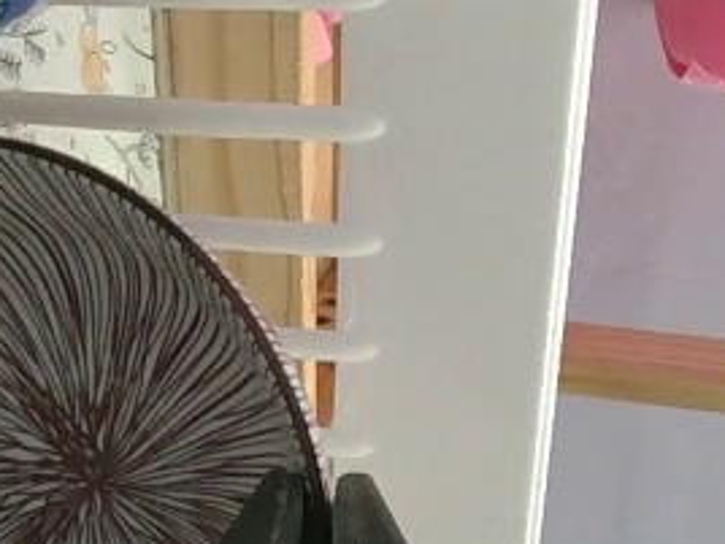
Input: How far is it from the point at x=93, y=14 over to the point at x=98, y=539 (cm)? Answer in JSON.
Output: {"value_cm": 19.6}
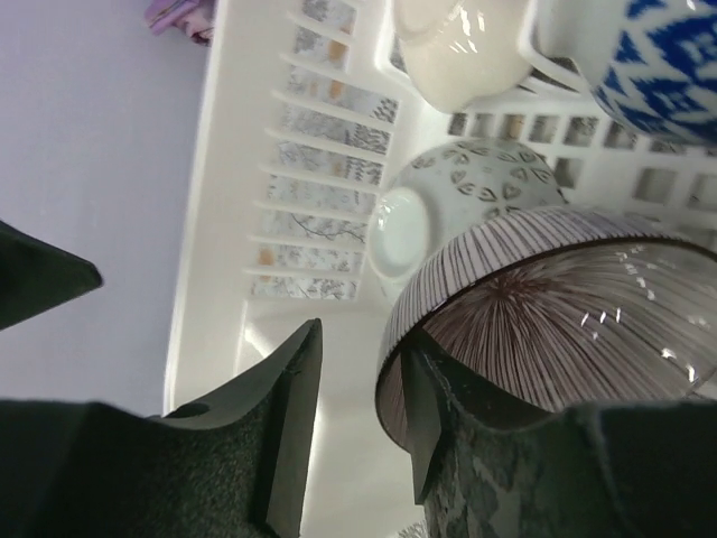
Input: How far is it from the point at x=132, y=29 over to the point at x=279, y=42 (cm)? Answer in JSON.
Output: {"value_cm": 54.0}
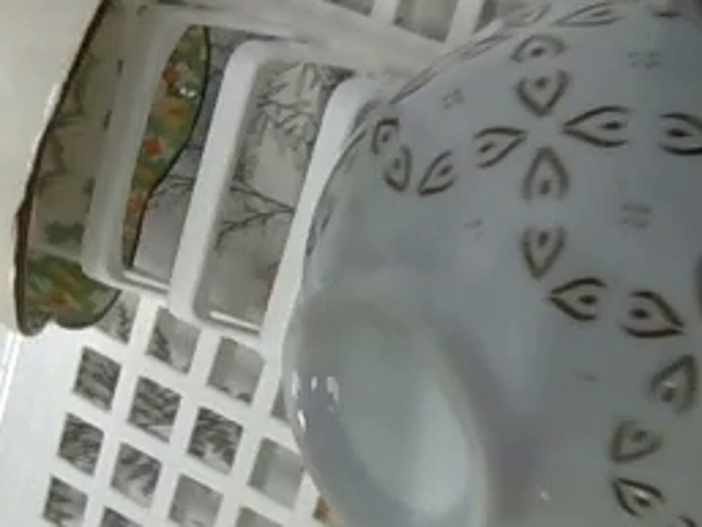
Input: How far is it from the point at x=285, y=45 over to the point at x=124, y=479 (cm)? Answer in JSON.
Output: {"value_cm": 13.2}
